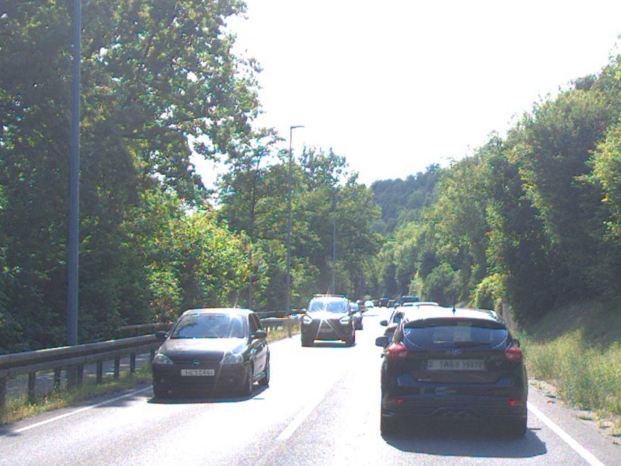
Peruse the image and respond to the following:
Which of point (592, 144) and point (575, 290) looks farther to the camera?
point (575, 290)

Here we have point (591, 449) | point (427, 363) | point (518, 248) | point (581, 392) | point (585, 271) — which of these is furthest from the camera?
point (518, 248)

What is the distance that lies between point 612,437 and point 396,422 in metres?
2.52

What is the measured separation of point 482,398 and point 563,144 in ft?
76.0

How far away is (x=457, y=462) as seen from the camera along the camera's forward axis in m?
10.9

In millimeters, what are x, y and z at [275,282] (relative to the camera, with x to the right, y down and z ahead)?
(-2313, 3170, 77454)

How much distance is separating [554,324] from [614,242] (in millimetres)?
10846

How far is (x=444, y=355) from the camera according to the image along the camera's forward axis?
42.3ft

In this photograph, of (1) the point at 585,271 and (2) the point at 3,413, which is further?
(1) the point at 585,271

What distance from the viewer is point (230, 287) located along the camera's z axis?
54807mm

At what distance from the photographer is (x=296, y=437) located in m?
13.2

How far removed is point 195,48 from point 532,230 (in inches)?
607

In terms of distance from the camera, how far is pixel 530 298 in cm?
4451

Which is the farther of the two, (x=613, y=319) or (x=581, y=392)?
(x=613, y=319)

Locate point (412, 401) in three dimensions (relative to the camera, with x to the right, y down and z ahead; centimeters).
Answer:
(114, 182, 1291)

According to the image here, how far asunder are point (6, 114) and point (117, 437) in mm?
18396

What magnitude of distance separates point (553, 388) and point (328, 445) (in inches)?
362

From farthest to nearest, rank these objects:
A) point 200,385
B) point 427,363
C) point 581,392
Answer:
1. point 200,385
2. point 581,392
3. point 427,363

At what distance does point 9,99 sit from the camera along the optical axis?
28468mm

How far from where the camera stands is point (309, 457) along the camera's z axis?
11.6 m

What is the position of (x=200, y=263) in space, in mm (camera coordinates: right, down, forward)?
(-4632, 1258, 49850)

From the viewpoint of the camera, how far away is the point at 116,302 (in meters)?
35.6

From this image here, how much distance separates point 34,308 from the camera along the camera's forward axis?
99.3ft
